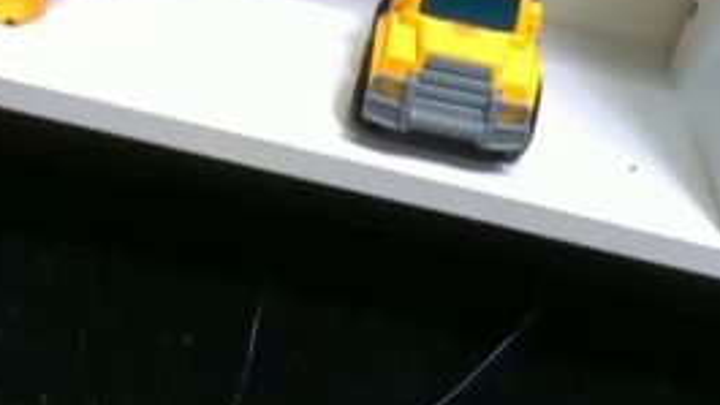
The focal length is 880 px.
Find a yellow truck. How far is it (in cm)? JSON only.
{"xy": [449, 82], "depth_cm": 28.5}
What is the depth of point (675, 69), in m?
0.431
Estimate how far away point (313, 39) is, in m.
0.378
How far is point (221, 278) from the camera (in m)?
0.383
